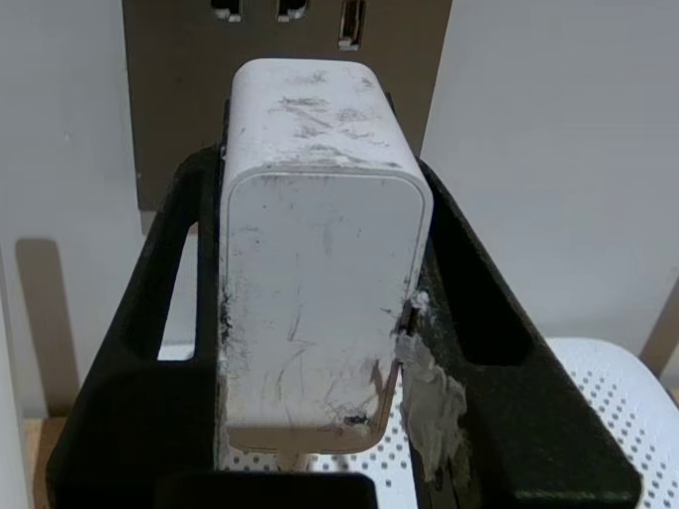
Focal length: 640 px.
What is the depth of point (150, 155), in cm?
19.3
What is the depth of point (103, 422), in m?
0.070
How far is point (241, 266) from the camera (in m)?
0.093
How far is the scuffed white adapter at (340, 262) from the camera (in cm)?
9.1
